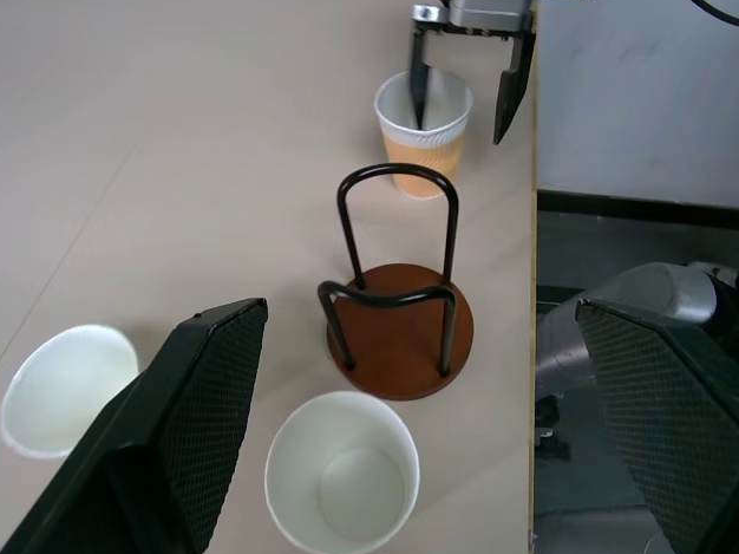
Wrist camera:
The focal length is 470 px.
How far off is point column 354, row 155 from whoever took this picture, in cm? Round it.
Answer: I'd estimate 44 cm.
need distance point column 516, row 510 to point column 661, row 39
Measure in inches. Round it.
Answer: It's about 33 in.
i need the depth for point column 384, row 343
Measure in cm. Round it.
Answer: Somewhere near 33 cm.
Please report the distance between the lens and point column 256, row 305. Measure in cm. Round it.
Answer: That's 10 cm.
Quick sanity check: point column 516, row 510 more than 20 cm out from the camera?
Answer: yep
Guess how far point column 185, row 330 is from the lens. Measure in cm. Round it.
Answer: 8 cm.
